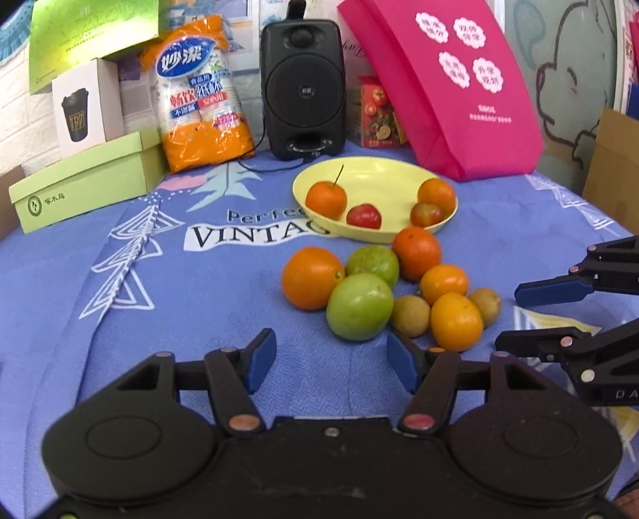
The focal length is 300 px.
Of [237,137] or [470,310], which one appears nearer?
[470,310]

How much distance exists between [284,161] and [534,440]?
18.28 inches

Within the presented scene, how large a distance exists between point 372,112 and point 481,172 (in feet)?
0.653

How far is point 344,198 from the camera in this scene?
0.278 metres

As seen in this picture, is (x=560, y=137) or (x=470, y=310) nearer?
(x=470, y=310)

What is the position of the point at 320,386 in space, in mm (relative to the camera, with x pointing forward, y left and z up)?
(148, 4, -65)

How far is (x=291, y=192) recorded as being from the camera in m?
0.351

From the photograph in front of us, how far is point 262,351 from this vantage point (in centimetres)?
11.9

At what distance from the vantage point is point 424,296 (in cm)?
19.3

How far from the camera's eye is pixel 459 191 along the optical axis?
356 millimetres

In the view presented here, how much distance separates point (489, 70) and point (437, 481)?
60.2cm

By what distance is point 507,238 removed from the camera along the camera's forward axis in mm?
270

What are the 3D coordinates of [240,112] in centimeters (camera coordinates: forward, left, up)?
(42.7, 14.4, 24.7)

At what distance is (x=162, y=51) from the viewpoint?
32.1 centimetres

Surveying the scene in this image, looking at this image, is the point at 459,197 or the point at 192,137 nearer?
the point at 459,197

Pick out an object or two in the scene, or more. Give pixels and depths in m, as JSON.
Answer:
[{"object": "blue cloth", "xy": [120, 280], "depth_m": 0.208}]

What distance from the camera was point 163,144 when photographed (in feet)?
1.309

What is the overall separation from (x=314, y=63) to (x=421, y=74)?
0.516ft
